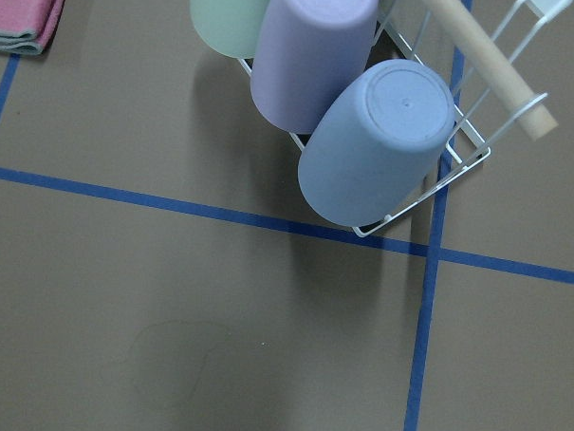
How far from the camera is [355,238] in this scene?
369 mm

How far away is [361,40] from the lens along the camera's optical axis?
0.838ft

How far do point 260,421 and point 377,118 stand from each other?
25.1 cm

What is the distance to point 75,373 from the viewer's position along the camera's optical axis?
350mm

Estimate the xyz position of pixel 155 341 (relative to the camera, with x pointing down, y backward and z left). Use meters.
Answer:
(0.102, -0.354, 0.107)

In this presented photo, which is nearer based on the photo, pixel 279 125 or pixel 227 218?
pixel 279 125

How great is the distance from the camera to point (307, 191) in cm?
30.5

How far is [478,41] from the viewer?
21.5 centimetres

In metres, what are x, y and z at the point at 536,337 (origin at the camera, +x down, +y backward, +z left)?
(0.099, -0.353, -0.202)

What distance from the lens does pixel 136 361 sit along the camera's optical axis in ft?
1.15

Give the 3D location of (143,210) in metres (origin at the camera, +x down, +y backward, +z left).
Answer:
(-0.004, -0.375, 0.123)

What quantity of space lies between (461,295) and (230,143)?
234 millimetres

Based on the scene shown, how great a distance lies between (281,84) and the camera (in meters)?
0.29

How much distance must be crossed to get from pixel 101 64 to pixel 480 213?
0.36 metres

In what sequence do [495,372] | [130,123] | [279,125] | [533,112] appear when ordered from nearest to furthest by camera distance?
1. [533,112]
2. [279,125]
3. [495,372]
4. [130,123]

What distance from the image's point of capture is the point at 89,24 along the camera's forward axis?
40.8cm

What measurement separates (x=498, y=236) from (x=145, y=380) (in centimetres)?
31.3

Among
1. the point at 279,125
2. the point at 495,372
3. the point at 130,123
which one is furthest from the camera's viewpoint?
the point at 130,123

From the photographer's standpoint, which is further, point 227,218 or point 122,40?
point 122,40

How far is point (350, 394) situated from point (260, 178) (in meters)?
0.19

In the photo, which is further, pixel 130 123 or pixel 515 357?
pixel 130 123

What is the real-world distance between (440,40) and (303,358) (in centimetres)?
30.9

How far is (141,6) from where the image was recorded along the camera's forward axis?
411mm
